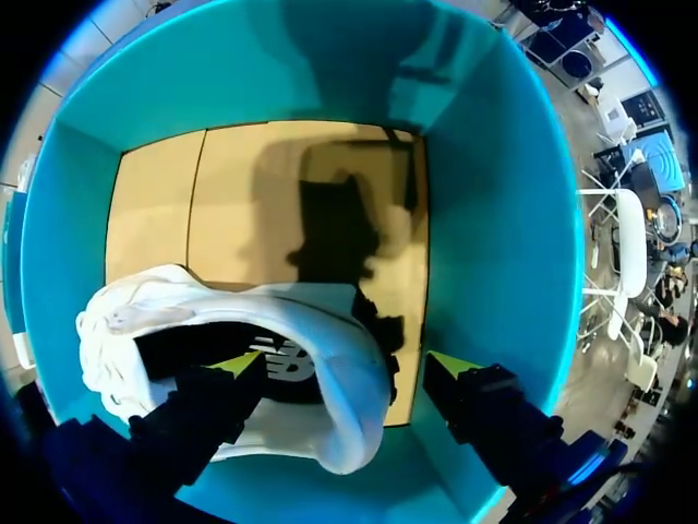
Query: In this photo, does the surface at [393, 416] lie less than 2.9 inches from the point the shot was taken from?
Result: No
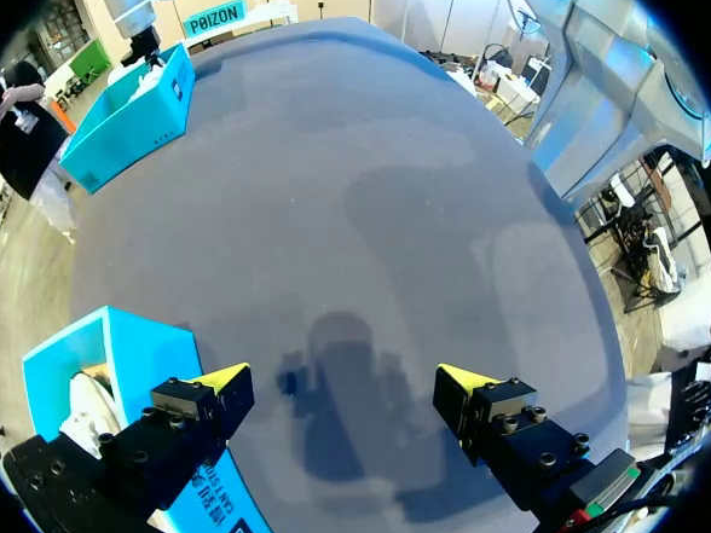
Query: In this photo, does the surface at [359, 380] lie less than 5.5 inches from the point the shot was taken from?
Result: No
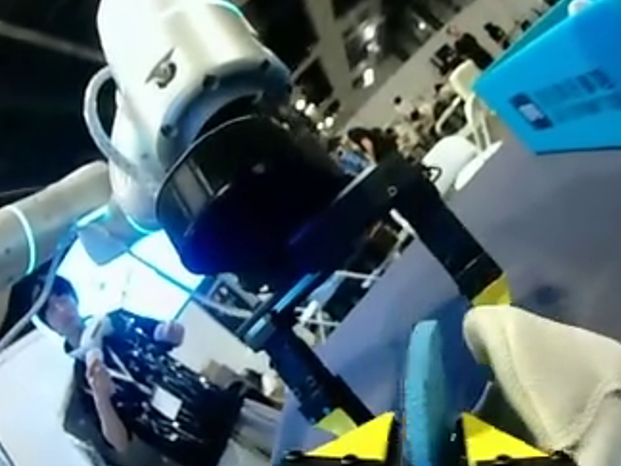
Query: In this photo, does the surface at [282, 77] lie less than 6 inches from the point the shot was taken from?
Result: No
